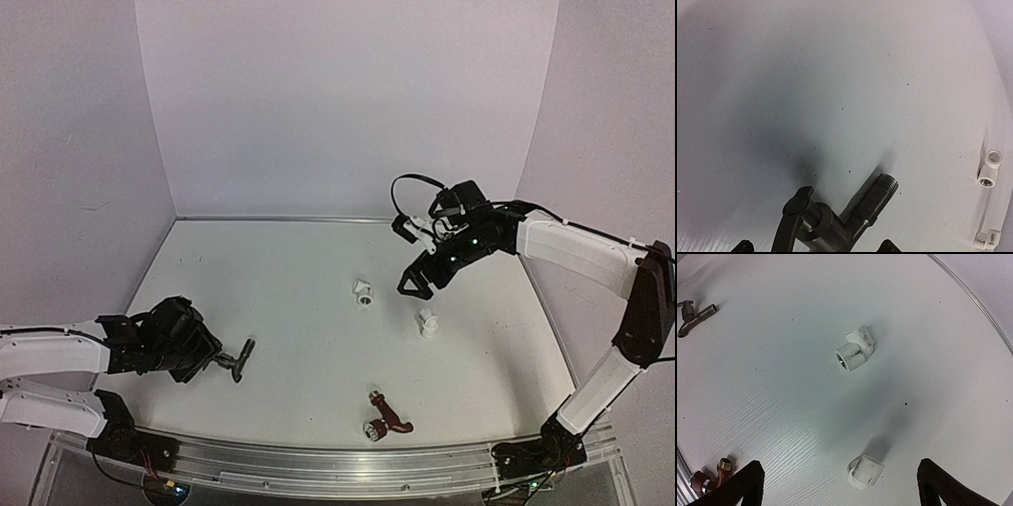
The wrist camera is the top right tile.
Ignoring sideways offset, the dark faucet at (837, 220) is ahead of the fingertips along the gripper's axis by 3.6 centimetres.
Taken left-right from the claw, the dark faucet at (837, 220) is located 1.2 centimetres right.
